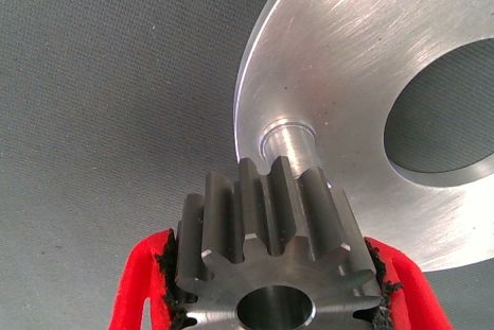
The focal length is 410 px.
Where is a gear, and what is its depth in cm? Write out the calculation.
Pixel: (276, 271)
Opposite edges: (177, 269), (370, 258)
Size in pixels = sqrt((370 - 177)^2 + (269 - 258)^2) = 193 px
Real size ≈ 3.6 cm
Distance = focal length * real size / size in pixels = 410 * 3.6 / 193 = 7.6 cm
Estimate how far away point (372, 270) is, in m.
0.074
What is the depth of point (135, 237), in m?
0.147
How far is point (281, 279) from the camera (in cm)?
7.6
